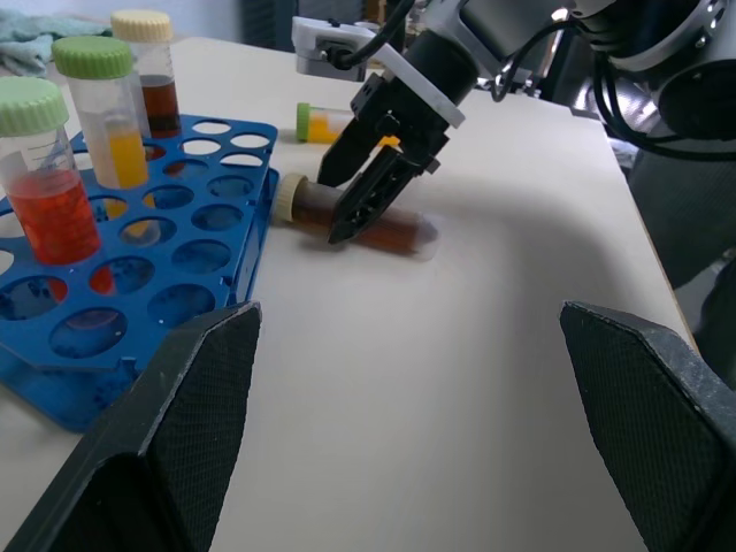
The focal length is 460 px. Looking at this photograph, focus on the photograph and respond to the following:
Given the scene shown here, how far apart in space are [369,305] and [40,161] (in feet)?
0.57

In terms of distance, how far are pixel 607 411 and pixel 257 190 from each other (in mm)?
239

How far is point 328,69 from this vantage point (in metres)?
0.27

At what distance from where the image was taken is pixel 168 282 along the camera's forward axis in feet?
0.67

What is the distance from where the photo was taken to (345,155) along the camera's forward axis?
0.34 meters

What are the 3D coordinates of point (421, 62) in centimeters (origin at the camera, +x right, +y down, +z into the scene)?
(3.3, -13.2, 27.7)

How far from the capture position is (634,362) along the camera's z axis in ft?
0.24

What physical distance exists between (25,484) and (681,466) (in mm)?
212

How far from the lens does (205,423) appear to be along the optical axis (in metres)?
0.07

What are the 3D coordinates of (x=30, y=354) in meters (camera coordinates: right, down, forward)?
(-0.126, 0.029, 0.167)

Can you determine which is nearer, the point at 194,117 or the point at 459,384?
the point at 459,384

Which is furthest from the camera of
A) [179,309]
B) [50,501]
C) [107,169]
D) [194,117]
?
[194,117]

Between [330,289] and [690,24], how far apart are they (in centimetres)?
26.1

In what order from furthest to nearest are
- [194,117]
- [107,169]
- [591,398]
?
[194,117], [107,169], [591,398]

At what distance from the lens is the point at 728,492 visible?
5.6 centimetres

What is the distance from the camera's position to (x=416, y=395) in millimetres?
223

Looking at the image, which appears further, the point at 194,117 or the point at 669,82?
the point at 194,117

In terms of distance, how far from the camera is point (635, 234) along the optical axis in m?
0.38

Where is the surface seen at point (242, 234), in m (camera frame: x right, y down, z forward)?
(-0.067, -0.023, 0.242)

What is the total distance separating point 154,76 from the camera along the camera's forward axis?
0.29 meters

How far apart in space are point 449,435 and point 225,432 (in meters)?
0.15

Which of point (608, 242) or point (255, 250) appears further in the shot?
point (608, 242)

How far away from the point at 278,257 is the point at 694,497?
0.26 metres
